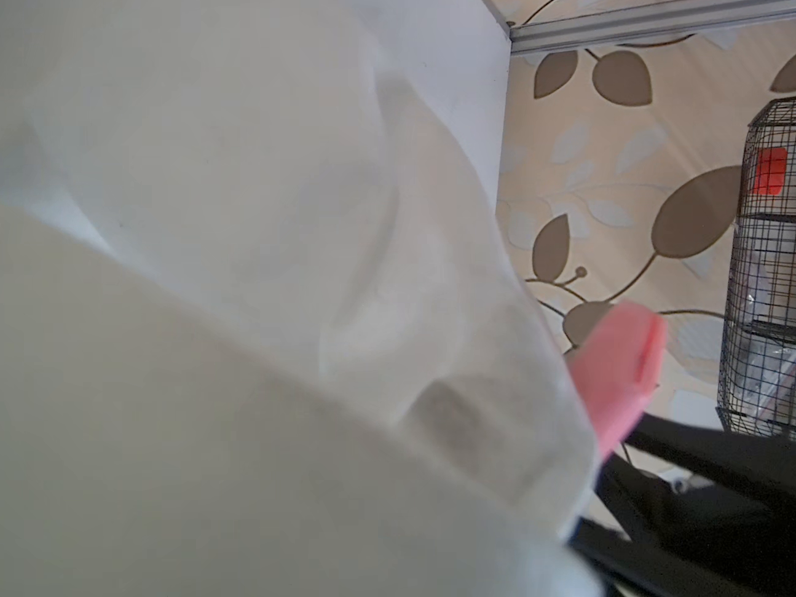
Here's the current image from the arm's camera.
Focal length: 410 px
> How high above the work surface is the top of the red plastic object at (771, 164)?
31.1 cm
